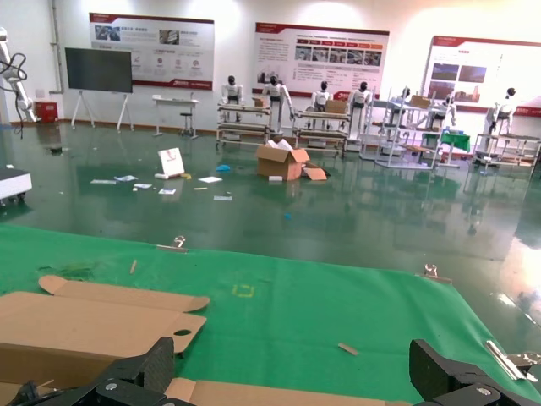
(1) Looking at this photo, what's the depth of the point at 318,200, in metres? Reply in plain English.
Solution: Along the camera's viewing axis, the point at 318,200 is 3.66 metres out.
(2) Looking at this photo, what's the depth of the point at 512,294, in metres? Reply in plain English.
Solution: Along the camera's viewing axis, the point at 512,294 is 2.02 metres out.
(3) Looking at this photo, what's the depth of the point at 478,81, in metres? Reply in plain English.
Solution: Along the camera's viewing axis, the point at 478,81 is 4.84 metres out.
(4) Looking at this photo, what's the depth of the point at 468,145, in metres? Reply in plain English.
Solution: Along the camera's viewing axis, the point at 468,145 is 4.96 metres out.
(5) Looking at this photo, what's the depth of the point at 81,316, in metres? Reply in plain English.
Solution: Along the camera's viewing axis, the point at 81,316 is 0.48 metres out.
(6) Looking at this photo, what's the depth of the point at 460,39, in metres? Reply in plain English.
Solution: Along the camera's viewing axis, the point at 460,39 is 4.73 metres out.
